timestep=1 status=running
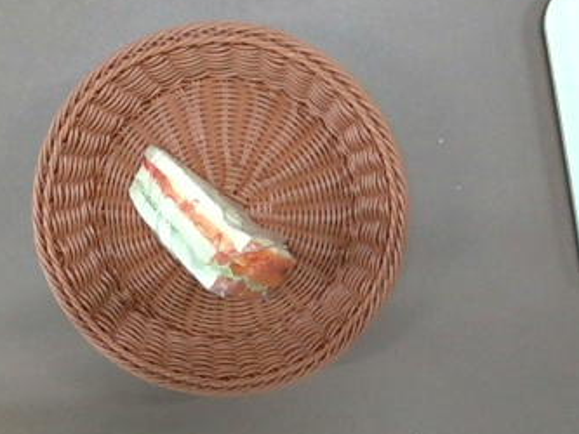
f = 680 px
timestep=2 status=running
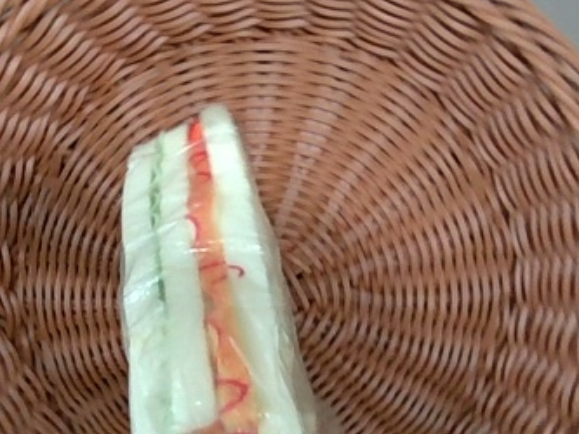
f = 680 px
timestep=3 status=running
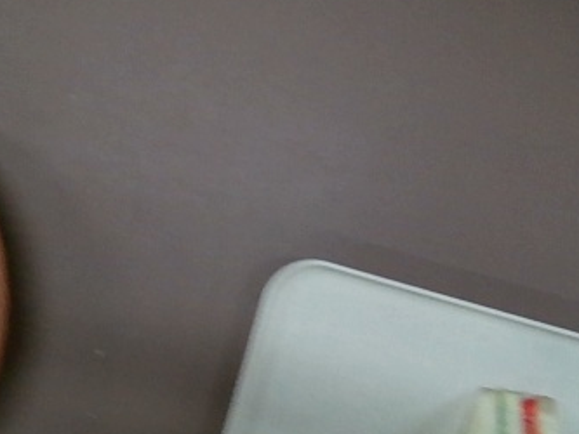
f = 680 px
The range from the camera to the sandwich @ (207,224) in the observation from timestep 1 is 0.47 m.
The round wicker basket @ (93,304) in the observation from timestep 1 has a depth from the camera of 0.54 m.
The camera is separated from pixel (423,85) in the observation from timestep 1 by 0.58 m.
